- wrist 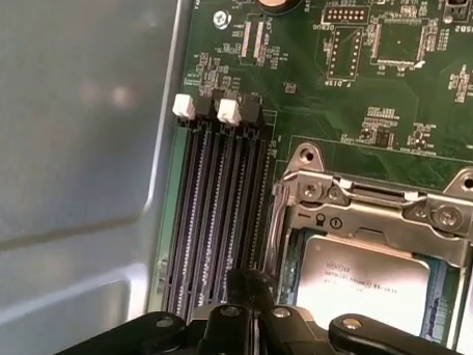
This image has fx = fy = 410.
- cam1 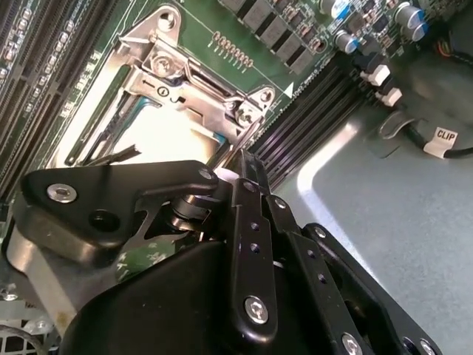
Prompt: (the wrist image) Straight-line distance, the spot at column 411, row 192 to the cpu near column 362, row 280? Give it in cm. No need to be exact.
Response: about 3 centimetres

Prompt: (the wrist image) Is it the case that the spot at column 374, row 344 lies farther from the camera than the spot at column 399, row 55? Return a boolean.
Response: false

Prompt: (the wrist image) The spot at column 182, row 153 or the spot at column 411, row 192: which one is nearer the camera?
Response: the spot at column 411, row 192

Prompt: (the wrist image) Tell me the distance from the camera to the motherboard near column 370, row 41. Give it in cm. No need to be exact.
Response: about 15 centimetres

